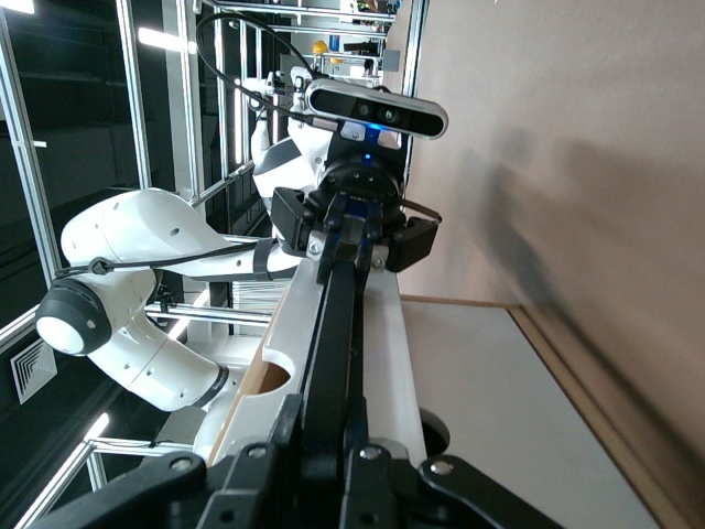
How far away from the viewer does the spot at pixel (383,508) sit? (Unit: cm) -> 9 centimeters
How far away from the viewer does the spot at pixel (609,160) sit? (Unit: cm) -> 26 centimeters
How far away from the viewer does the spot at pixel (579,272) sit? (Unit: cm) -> 28 centimeters
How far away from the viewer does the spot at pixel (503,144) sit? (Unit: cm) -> 45 centimeters
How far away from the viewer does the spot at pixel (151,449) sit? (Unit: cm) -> 178 centimeters
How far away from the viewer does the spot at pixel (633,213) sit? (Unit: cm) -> 23 centimeters
